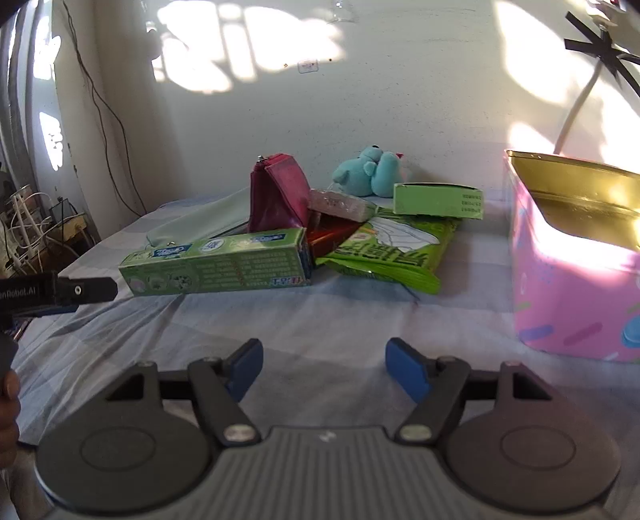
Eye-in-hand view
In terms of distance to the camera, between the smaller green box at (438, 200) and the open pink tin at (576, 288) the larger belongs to the smaller green box.
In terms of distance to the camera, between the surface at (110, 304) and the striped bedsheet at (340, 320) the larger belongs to the surface at (110, 304).
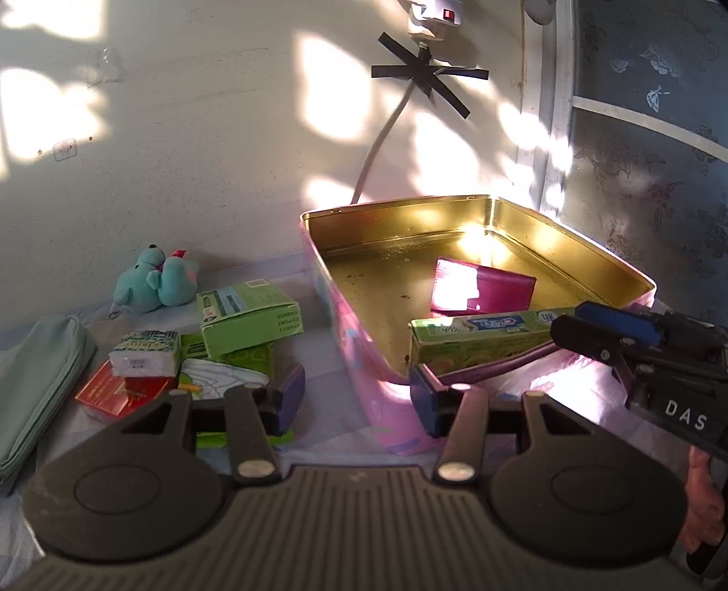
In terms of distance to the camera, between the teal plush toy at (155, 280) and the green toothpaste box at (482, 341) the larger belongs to the teal plush toy.
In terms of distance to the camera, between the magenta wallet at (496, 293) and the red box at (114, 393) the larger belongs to the magenta wallet.
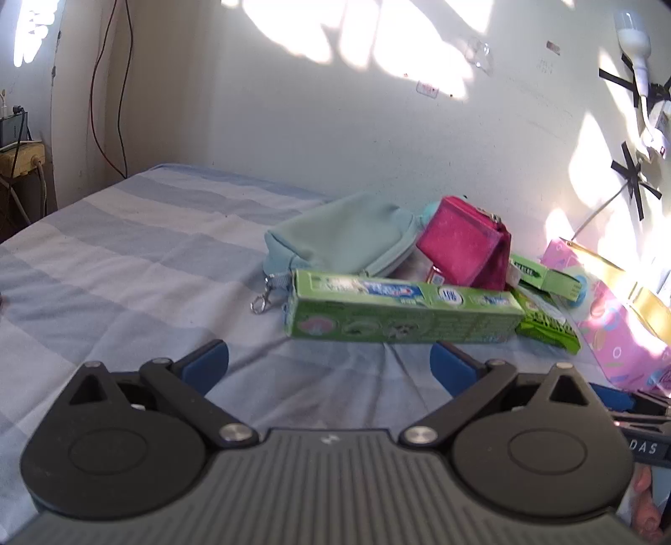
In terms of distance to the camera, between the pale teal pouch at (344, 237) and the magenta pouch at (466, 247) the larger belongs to the pale teal pouch.
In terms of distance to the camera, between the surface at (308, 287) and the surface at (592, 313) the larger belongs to the surface at (592, 313).
